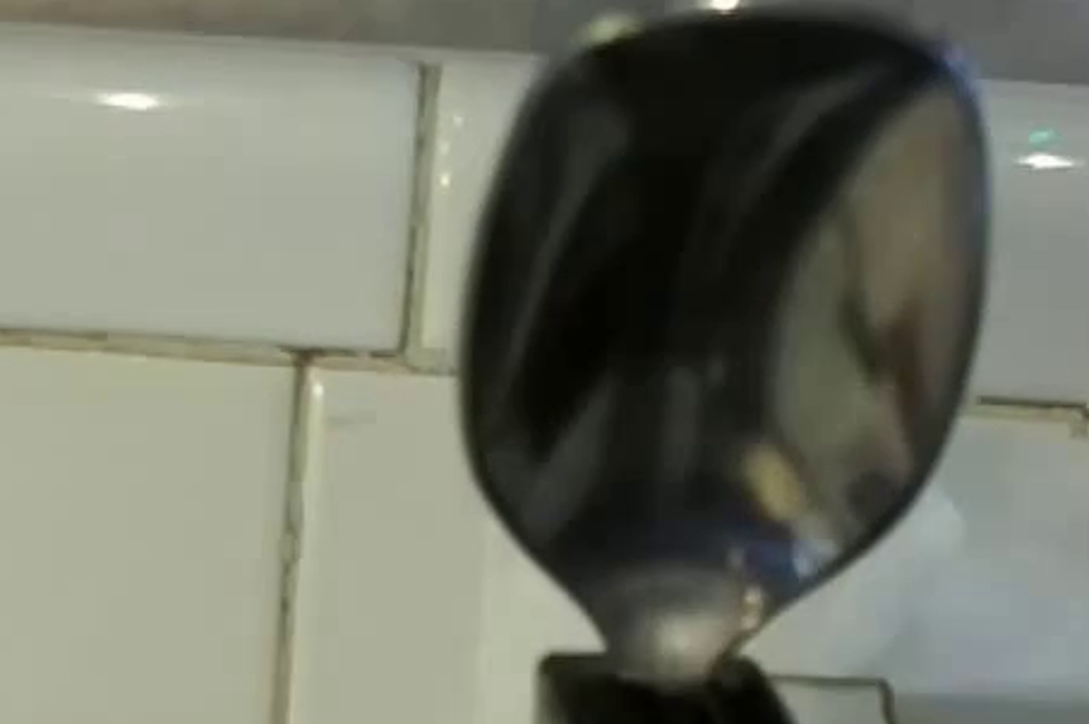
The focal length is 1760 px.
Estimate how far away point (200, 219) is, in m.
0.247
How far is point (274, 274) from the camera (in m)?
0.248
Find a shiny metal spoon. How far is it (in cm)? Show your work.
Position in the image: (727, 281)
Edges: (653, 683), (779, 12)
Apparent size = sqrt((779 - 653)^2 + (683 - 12)^2) = 683 px
Physical size ≈ 6.1 cm
Distance = focal length * physical size / apparent size = 1760 * 6.1 / 683 = 15.7 cm
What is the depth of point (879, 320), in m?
0.152
